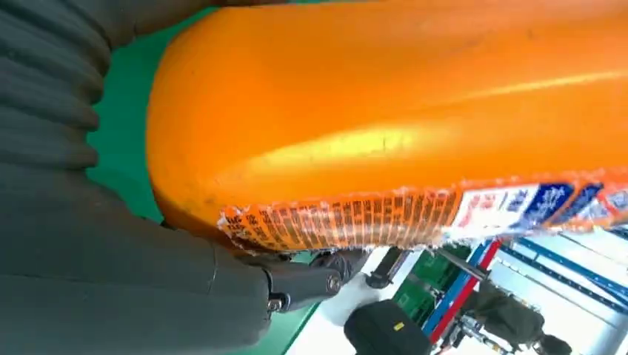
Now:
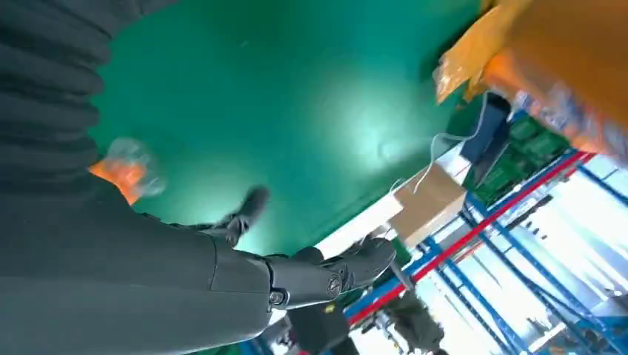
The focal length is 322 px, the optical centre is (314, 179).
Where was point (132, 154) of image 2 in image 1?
hidden
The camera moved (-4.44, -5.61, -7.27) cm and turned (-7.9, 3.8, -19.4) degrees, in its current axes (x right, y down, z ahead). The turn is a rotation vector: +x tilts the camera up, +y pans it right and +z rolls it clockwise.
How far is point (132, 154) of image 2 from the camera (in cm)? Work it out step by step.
In image 1: hidden, so can't triangulate
Depth by eye ≈ 32.5 cm
